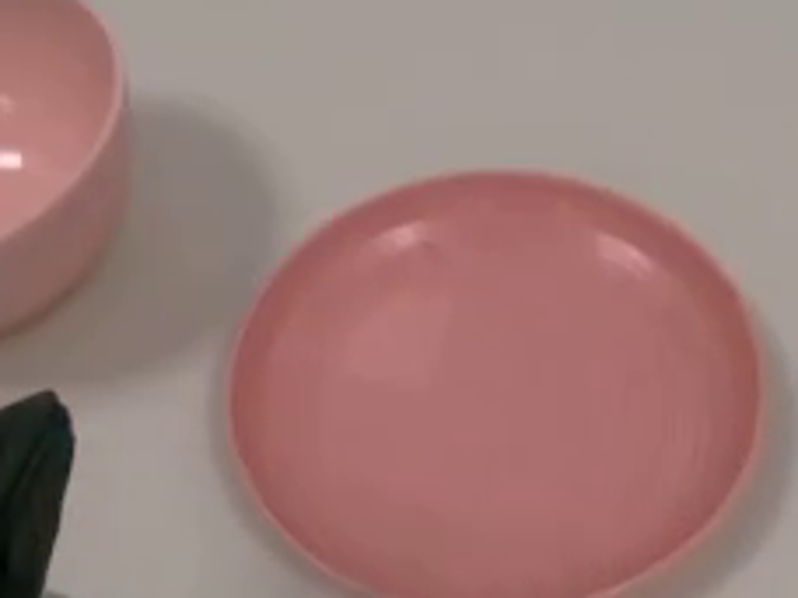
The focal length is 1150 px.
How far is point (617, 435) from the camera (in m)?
0.357
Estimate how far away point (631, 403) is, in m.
0.361
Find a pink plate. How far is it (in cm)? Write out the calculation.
Position in the image: (495, 393)
Edge pixels: (232, 370), (761, 423)
Span in the image = sqrt((761 - 232)^2 + (423 - 370)^2) = 532 px
True span ≈ 16.4 cm
Distance = focal length * true span / span in the image = 1150 * 16.4 / 532 = 35.5 cm
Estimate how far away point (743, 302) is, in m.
0.354
